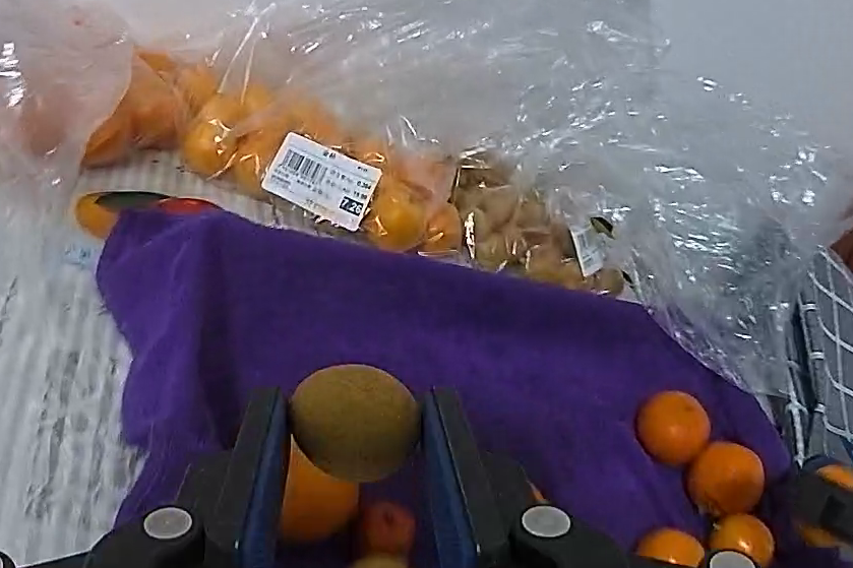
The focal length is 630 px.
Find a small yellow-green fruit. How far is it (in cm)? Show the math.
Location: (354, 418)
Edges: (310, 375), (399, 465)
Apparent size = √((399 − 310)² + (465 − 375)²) = 127 px
Physical size ≈ 2.5 cm
Distance = focal length × physical size ÷ apparent size = 630 × 2.5 ÷ 127 = 12.4 cm
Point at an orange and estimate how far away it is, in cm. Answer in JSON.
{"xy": [676, 427], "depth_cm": 28.5}
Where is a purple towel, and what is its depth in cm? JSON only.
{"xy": [224, 308], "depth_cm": 24.8}
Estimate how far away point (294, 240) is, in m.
0.273
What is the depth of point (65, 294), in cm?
24.4
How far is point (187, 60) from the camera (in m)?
0.349
